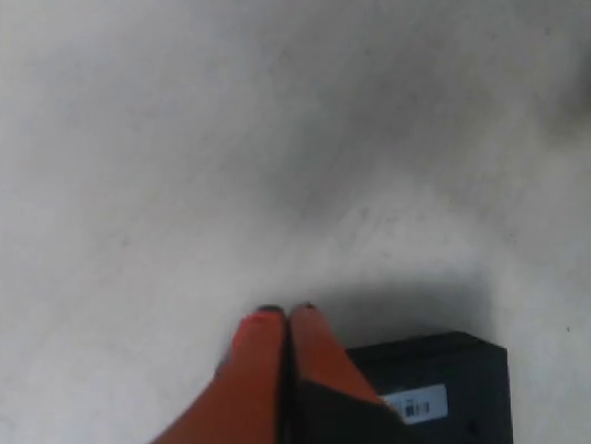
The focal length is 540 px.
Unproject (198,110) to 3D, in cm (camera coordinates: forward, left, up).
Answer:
(15.2, 2.7, 3.1)

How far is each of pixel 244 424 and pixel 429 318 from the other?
0.364ft

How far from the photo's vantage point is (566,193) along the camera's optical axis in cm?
18.9

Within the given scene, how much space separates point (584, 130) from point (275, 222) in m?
0.116

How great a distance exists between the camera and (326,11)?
16.3cm

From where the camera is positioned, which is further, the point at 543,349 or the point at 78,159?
the point at 543,349

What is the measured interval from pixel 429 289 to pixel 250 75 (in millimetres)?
86

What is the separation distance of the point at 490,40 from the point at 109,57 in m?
0.121

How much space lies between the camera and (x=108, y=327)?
14.4 centimetres

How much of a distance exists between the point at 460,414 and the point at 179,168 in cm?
10.4

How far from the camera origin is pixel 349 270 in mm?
165

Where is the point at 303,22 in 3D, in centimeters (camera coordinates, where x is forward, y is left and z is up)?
(16.1, -0.2, 6.0)

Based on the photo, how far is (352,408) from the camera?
7.9cm

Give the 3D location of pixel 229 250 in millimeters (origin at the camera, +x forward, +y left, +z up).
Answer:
(154, 19, -8)

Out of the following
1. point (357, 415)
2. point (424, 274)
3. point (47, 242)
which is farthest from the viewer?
point (424, 274)

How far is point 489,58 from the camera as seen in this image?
0.592 feet

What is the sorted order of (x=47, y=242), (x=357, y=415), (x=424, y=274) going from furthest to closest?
(x=424, y=274), (x=47, y=242), (x=357, y=415)

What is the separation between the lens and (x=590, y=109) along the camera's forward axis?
0.193 m

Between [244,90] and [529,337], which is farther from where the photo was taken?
[529,337]

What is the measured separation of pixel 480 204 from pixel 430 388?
62mm

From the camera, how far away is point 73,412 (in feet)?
0.463

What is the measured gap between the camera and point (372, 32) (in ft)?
0.551

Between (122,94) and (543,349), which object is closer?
(122,94)
